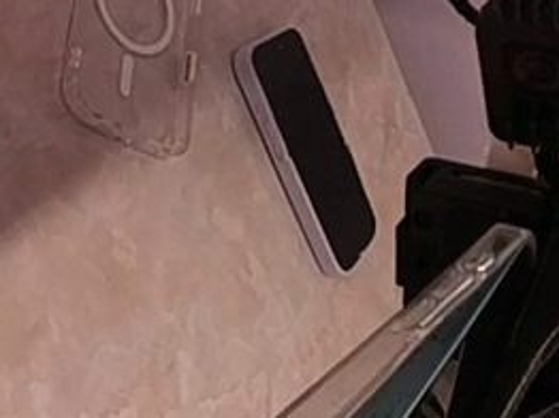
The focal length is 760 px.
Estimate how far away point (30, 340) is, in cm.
25.1
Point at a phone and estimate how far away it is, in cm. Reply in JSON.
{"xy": [276, 71], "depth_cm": 43.5}
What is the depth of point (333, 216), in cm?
45.7
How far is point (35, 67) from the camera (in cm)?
28.1
